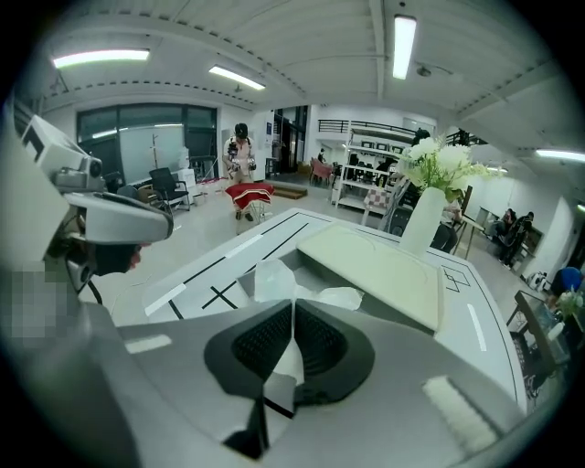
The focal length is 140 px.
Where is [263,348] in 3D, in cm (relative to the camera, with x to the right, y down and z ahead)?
(-1.8, 6.7, 6.3)

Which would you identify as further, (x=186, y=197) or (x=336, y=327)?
(x=186, y=197)

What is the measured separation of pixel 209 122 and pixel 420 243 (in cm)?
502.0

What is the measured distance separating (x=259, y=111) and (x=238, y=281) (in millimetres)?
5345

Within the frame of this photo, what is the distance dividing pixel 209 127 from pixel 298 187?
3.23 metres

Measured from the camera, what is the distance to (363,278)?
0.565 feet

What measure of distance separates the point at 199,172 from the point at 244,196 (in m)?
3.27

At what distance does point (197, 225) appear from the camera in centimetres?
204.9

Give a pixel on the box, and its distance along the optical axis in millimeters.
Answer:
(315, 267), 234 millimeters

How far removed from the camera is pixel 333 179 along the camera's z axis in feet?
15.33

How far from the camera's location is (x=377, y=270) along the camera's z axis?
0.19 meters

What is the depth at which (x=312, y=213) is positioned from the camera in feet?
1.85

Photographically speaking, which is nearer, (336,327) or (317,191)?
(336,327)

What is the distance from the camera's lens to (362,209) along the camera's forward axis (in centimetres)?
315.4

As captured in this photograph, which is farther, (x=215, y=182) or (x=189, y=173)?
(x=215, y=182)

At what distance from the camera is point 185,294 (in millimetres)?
194

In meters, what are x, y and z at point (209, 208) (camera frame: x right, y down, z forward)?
(-1.839, -0.485, 2.638)

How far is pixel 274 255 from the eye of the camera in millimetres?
317

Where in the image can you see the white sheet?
(291, 292)
